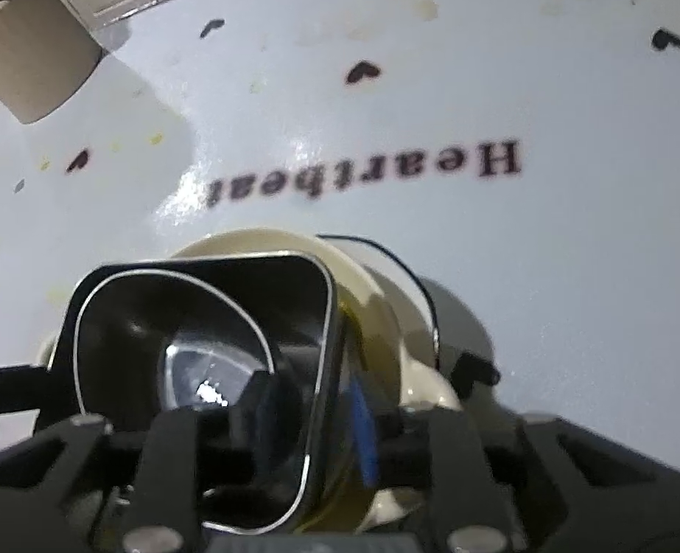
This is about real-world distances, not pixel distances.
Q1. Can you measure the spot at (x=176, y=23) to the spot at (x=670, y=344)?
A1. Looks like 0.592 m.

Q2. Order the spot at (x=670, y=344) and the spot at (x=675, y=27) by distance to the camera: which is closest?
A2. The spot at (x=670, y=344) is nearer the lens.

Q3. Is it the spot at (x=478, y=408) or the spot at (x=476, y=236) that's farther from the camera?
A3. The spot at (x=476, y=236) is further away.

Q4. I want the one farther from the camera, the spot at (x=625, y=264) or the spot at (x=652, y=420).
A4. The spot at (x=625, y=264) is the farther one.

